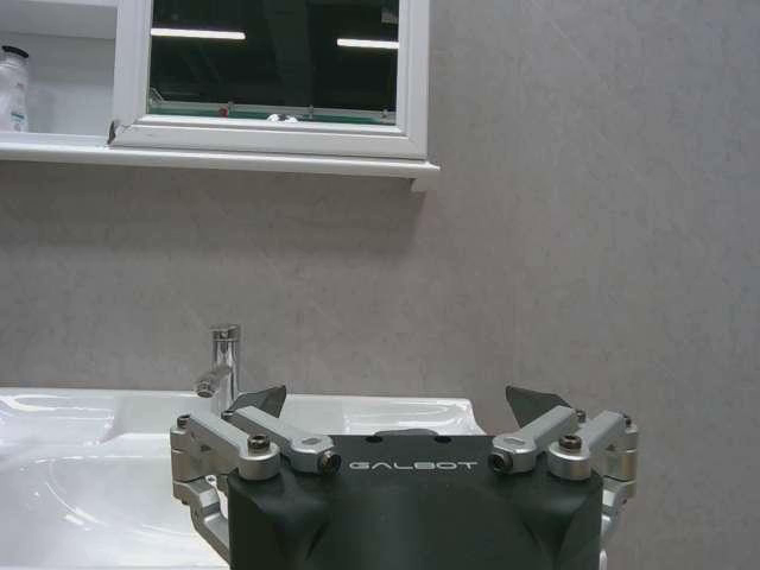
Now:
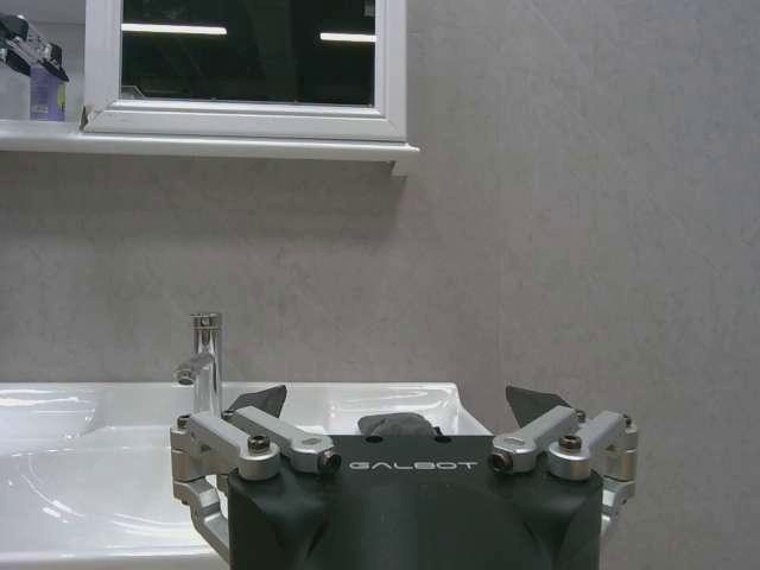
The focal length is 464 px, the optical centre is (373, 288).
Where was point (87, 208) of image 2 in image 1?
[111, 218]
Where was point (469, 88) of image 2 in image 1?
[489, 105]
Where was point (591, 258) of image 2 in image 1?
[609, 276]
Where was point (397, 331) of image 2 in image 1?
[412, 346]
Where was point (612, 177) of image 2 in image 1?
[631, 196]
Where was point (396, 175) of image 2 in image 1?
[414, 191]
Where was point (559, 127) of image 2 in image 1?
[579, 145]
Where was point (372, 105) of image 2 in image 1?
[393, 122]
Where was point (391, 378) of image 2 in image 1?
[406, 392]
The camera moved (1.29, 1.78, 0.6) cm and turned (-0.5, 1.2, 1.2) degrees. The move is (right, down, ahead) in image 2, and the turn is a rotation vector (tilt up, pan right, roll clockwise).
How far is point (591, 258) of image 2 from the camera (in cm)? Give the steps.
Same point in image 1: (609, 276)
Lens distortion: small
Without the rotation = (609, 276) rotated by (0.5, -1.2, -1.2) degrees = (597, 267)
Shift in y = 267 - 258 = 9 px, too small to triangulate
Estimated depth ≈ 82.0 cm
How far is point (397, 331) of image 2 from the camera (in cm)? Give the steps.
Same point in image 1: (412, 346)
Lens distortion: small
Without the rotation = (412, 346) rotated by (0.5, -1.2, -1.2) degrees = (403, 341)
Shift in y = 341 - 331 = 10 px
Pixels from centre = 341 - 288 = 53 px
Depth = (focal length · move down - pixels from centre · move ahead) / shift = (464 · 1.78 - 53 · 0.6) / 10 = (825.92 - 31.8) / 10 = 794.12 / 10 = 79.4 cm
